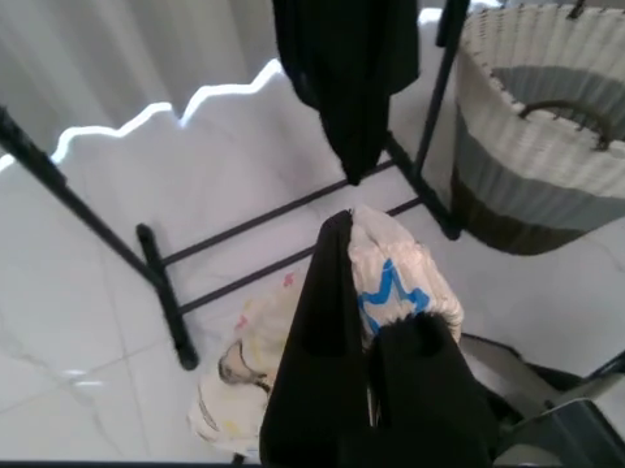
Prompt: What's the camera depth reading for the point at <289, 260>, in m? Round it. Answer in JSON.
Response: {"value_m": 1.04}

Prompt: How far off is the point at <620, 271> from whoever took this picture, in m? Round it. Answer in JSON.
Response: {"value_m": 1.01}

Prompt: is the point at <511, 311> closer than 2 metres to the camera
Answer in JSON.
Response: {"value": true}

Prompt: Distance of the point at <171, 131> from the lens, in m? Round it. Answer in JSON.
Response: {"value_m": 1.24}

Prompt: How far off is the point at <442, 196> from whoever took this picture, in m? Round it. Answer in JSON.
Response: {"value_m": 1.12}

